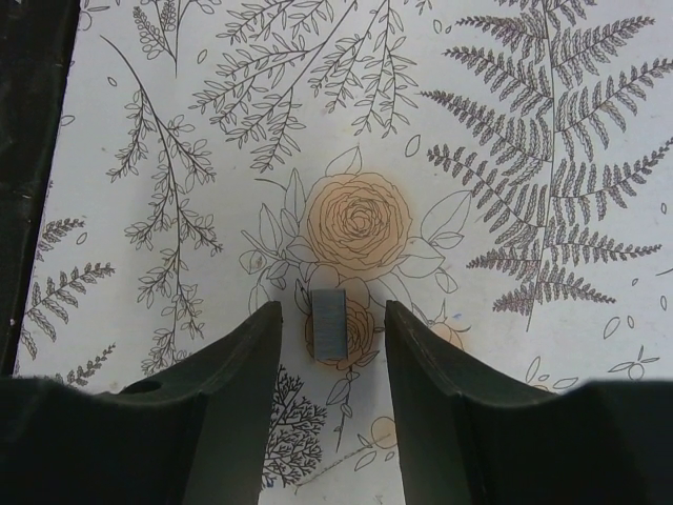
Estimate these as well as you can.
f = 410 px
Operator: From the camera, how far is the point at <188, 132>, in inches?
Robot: ~5.9 in
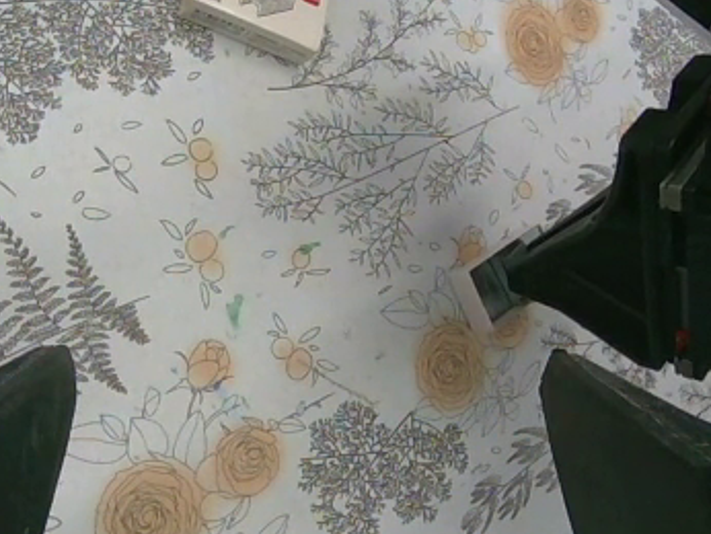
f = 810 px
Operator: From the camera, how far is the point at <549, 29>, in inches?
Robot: ~16.5 in
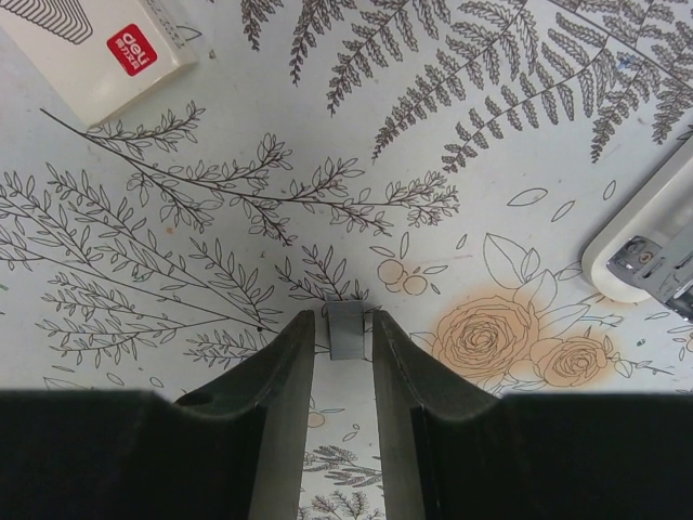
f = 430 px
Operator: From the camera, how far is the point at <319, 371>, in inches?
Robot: ~6.5 in
